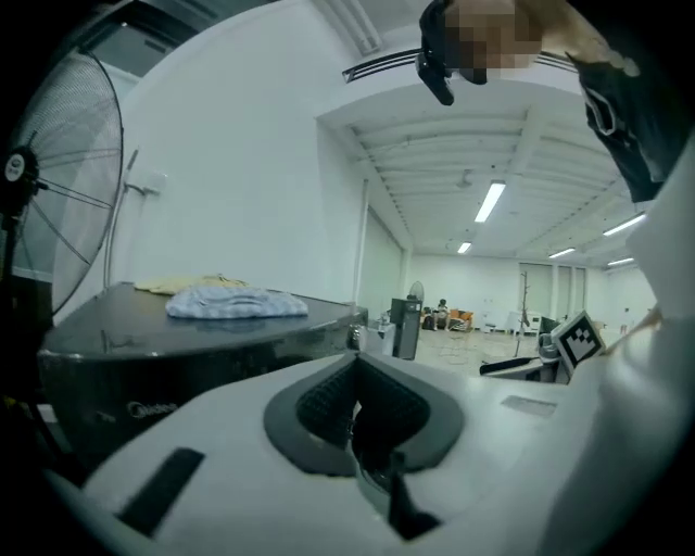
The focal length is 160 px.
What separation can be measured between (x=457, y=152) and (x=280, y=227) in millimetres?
2141

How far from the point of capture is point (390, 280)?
4236 mm

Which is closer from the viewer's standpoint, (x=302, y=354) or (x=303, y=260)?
(x=302, y=354)

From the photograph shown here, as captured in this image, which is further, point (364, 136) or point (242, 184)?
point (364, 136)

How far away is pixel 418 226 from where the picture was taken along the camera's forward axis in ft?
12.863

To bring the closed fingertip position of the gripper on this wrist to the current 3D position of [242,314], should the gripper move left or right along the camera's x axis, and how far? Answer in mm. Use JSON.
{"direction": "left", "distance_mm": 171}

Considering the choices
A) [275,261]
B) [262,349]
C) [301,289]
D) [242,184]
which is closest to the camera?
[262,349]

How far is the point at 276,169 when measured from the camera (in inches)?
36.23

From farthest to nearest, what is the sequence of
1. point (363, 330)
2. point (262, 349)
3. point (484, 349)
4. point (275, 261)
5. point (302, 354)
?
point (484, 349) > point (275, 261) > point (363, 330) > point (302, 354) > point (262, 349)

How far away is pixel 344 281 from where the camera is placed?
1.861 meters

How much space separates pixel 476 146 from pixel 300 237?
2.158 meters

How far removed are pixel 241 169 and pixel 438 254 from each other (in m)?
5.605

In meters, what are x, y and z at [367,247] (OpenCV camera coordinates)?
(0.269, -0.495, 2.742)

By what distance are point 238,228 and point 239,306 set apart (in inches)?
30.48

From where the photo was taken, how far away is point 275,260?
3.341 ft

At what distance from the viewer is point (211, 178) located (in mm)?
590

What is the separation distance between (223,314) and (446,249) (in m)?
5.559

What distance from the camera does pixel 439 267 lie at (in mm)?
5023

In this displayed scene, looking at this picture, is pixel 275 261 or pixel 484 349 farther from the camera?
pixel 484 349

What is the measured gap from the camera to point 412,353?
2480 mm

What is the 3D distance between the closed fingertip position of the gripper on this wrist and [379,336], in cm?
145.2

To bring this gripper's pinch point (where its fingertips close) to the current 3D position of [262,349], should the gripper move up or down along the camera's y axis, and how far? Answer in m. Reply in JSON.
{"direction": "down", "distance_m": 0.025}

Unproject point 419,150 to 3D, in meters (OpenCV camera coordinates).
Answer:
(0.827, -1.535, 1.624)

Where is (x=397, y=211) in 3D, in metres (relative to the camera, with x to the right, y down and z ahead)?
(0.995, -1.401, 3.325)

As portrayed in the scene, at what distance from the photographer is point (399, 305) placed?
2.672m

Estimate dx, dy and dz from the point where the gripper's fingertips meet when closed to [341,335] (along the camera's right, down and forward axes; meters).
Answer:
(-0.028, 0.064, 0.205)

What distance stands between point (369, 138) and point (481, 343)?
15.491 feet
